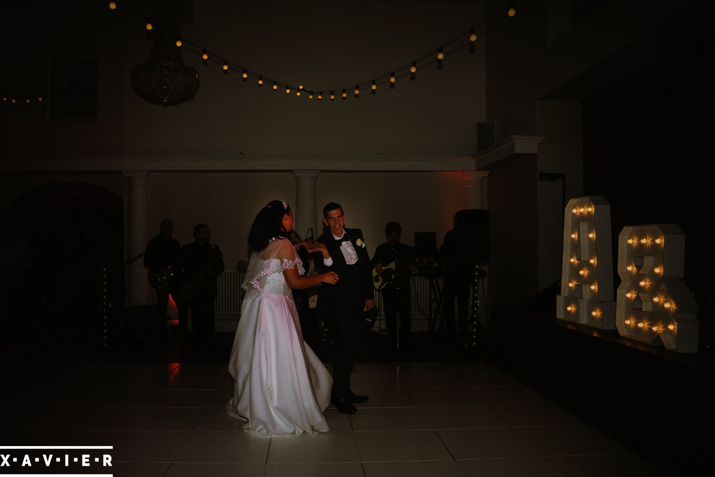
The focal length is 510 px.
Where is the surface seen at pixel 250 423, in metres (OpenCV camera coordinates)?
(-0.71, 1.23, 3.38)

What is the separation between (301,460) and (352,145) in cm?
590

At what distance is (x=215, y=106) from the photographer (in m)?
8.11

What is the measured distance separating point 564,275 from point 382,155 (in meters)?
4.42

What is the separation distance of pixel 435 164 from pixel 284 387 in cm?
523

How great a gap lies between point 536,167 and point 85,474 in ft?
17.6

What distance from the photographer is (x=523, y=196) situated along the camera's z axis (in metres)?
6.56

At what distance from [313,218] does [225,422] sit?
4.47 metres

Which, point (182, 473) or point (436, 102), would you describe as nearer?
point (182, 473)

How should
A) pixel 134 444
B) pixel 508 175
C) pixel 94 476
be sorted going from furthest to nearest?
pixel 508 175
pixel 134 444
pixel 94 476

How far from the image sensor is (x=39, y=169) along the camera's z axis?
304 inches

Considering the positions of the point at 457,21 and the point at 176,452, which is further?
the point at 457,21

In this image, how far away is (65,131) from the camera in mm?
8062

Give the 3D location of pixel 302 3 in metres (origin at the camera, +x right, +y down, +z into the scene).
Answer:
(-0.88, -3.77, 8.14)

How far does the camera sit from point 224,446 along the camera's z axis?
3209 mm

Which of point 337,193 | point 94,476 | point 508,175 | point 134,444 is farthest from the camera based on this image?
point 337,193

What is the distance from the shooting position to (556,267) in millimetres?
6086

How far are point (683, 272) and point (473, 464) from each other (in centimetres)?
170

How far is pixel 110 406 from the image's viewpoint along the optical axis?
13.3 feet

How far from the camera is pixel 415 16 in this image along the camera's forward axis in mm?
8234

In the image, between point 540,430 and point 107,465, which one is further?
point 540,430

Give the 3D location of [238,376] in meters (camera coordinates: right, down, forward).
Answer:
(-0.82, 0.96, 3.50)

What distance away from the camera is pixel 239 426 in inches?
141
